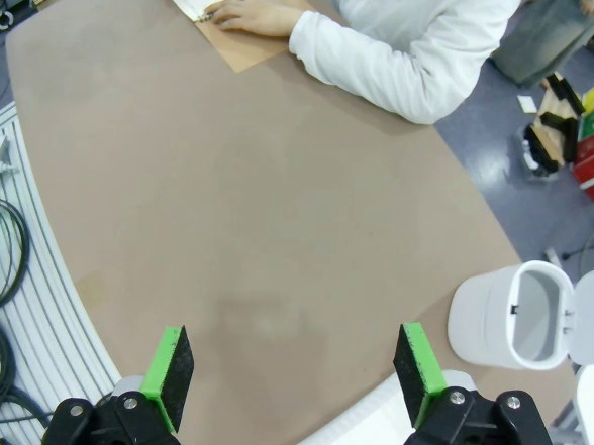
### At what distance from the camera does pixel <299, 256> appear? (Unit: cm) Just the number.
48

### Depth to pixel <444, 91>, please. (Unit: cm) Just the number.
49

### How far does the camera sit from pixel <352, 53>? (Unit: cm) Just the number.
51

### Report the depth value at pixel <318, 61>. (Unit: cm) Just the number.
52

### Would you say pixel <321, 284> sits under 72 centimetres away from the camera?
Yep

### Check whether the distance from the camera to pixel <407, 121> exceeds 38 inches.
Nope

